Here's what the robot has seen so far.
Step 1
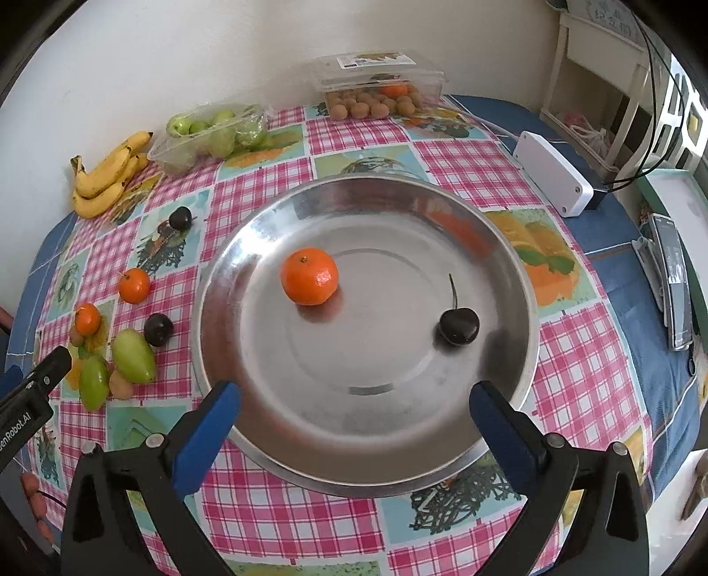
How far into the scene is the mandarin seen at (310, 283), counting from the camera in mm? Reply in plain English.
The camera sees the mandarin seen at (310, 283) at a depth of 175 mm.
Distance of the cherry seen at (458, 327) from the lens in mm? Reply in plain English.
The distance from the camera to the cherry seen at (458, 327) is 165 mm.
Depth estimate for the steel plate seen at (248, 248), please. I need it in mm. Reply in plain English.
The steel plate seen at (248, 248) has a depth from the camera of 205 mm.
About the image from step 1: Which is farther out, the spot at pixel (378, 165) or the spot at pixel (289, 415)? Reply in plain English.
Comparing the spot at pixel (378, 165) with the spot at pixel (289, 415), the object at greater depth is the spot at pixel (378, 165).
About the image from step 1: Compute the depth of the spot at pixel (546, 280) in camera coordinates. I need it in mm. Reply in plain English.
The spot at pixel (546, 280) has a depth from the camera of 195 mm.
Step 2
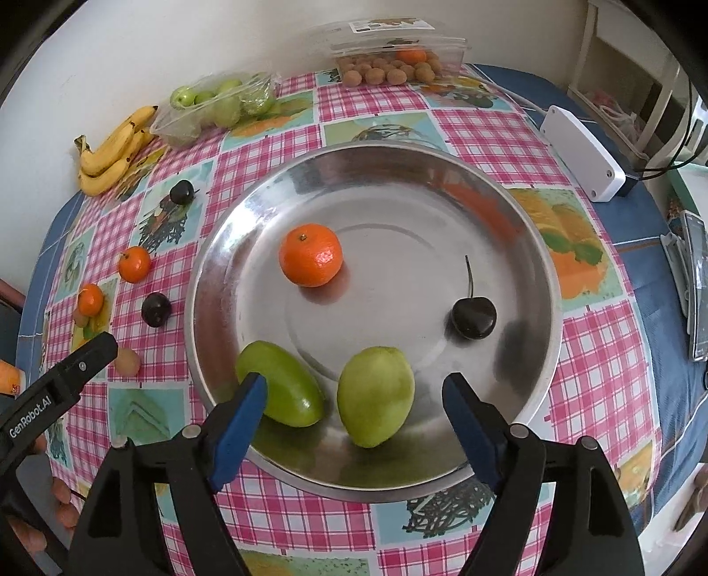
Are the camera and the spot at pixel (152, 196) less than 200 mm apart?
No
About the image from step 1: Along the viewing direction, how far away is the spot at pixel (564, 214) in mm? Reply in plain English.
Measured from the camera, the spot at pixel (564, 214) is 224 mm away.
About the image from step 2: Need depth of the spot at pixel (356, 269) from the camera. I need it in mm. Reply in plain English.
The camera sees the spot at pixel (356, 269) at a depth of 185 mm.
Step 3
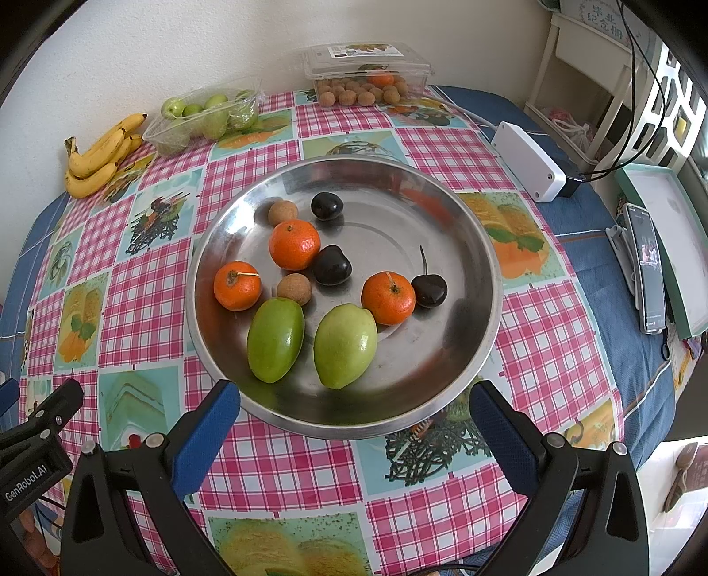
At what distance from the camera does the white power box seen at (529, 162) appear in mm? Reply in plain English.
Along the camera's viewing axis, the white power box seen at (529, 162) is 245 mm out.
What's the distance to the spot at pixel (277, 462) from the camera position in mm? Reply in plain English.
The spot at pixel (277, 462) is at a depth of 159 mm.
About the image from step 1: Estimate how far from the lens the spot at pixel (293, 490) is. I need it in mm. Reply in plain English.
The distance from the camera to the spot at pixel (293, 490) comes out to 142 mm.
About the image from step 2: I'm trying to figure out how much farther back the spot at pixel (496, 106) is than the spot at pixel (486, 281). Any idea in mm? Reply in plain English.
The distance from the camera to the spot at pixel (496, 106) exceeds that to the spot at pixel (486, 281) by 67 mm.
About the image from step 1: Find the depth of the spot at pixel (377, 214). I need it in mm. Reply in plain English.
From where the picture was taken, the spot at pixel (377, 214) is about 228 mm away.
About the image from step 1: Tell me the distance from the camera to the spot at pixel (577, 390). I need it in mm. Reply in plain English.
The camera sees the spot at pixel (577, 390) at a depth of 150 mm.
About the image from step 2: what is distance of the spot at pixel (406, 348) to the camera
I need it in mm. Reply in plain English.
The camera depth at the spot at pixel (406, 348) is 162 mm.
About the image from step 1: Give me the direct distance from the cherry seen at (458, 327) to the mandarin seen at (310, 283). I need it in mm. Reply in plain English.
The distance separating the cherry seen at (458, 327) and the mandarin seen at (310, 283) is roughly 100 mm.
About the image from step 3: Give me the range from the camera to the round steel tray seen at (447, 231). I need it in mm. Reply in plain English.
From where the picture was taken, the round steel tray seen at (447, 231) is about 220 mm away.
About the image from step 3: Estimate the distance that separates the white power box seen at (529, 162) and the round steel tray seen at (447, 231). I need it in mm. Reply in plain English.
As the crow flies, the white power box seen at (529, 162) to the round steel tray seen at (447, 231) is 173 mm.
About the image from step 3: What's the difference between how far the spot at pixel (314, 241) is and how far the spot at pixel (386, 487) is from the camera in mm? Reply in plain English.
Relative to the spot at pixel (386, 487), the spot at pixel (314, 241) is further back by 48 mm.
